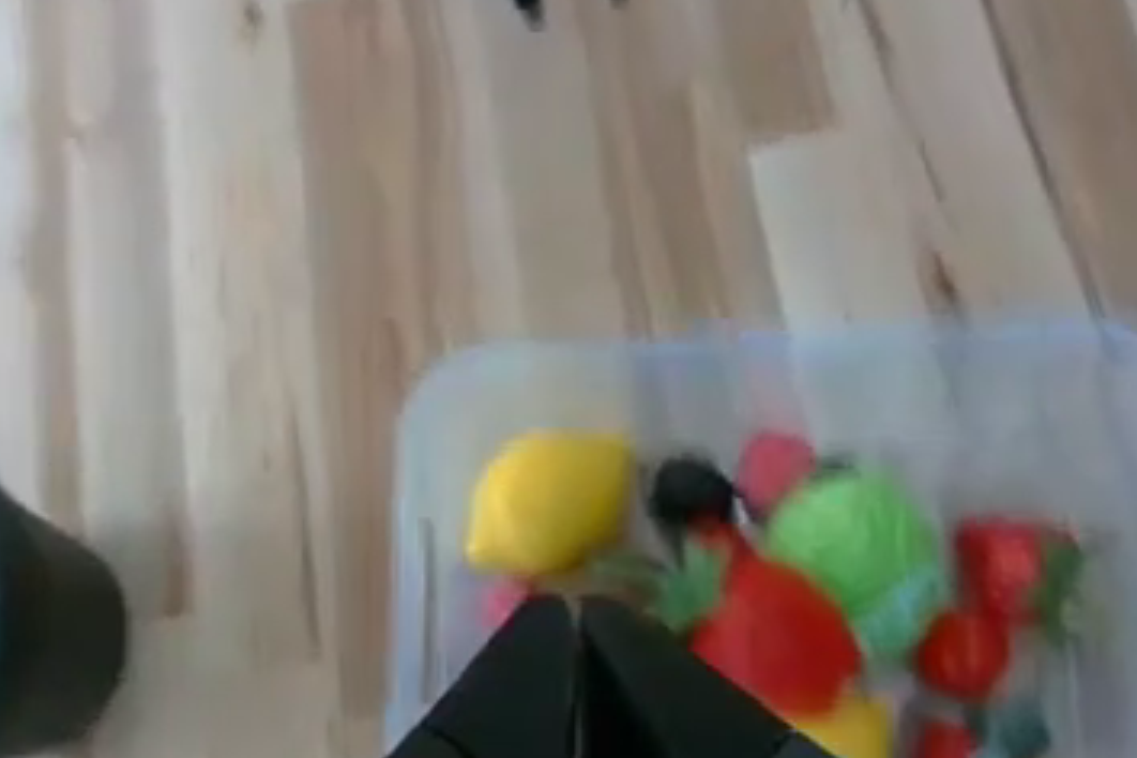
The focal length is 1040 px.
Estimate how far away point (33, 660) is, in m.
0.301
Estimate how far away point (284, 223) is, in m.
0.395
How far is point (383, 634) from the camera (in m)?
0.352
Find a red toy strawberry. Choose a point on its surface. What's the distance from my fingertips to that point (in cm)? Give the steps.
Where the fingertips would meet: at (593, 651), depth ≈ 11.0 cm
Red toy strawberry: at (1019, 554), depth ≈ 28.6 cm
Forward = object depth − fingertip depth = 28.6 − 11.0 = 17.6 cm
Right of the fingertips ≈ 13.4 cm
Down from the fingertips ≈ 0.4 cm
Distance = √(forward² + right² + down²) = √(17.6² + 13.4² + 0.4²) = 22.1 cm
